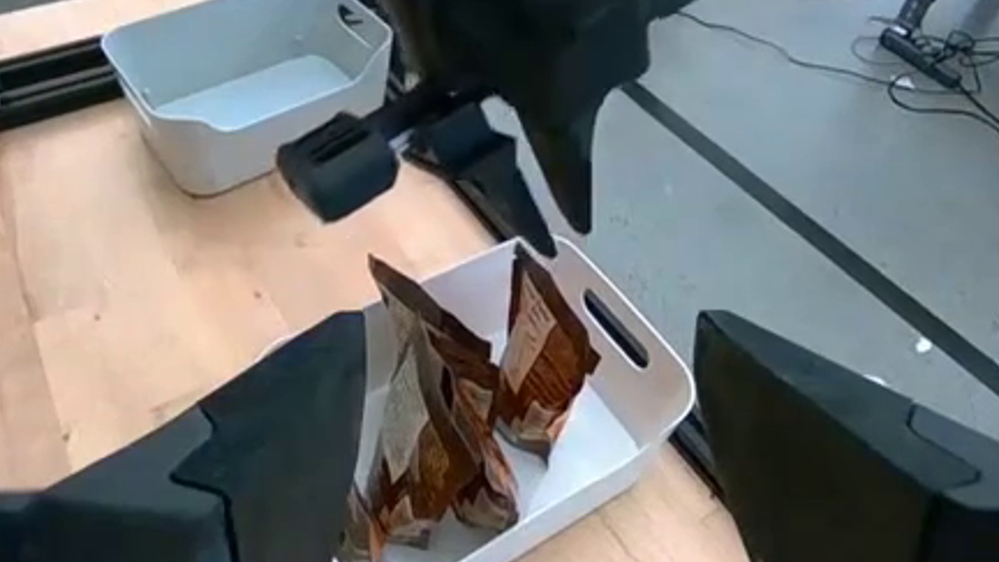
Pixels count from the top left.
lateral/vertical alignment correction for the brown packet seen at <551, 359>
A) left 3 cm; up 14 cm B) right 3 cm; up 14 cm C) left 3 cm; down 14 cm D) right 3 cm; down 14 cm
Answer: D)
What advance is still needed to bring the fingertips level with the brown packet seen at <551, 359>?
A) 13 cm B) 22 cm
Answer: B)
